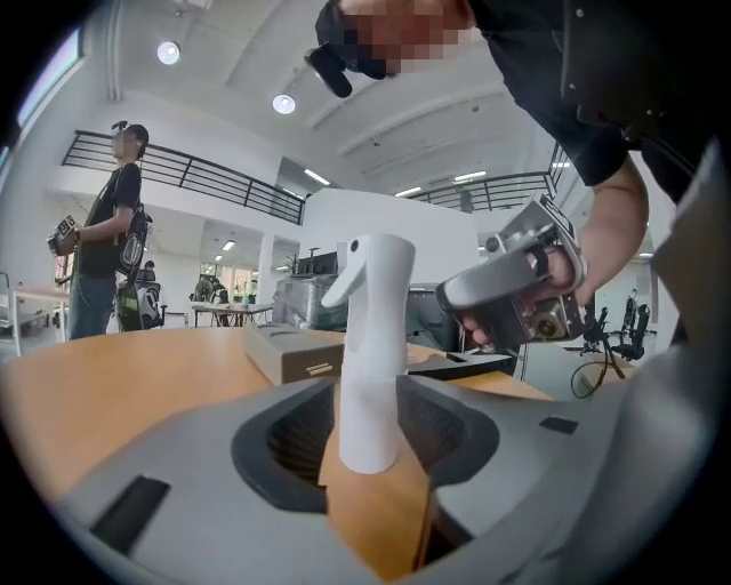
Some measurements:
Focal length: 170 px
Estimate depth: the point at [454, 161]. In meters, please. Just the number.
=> 6.707
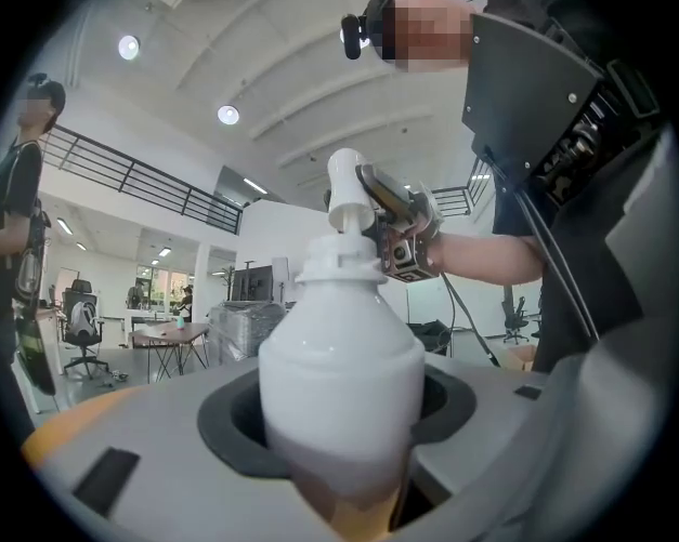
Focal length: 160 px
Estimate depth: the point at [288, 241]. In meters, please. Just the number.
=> 4.212
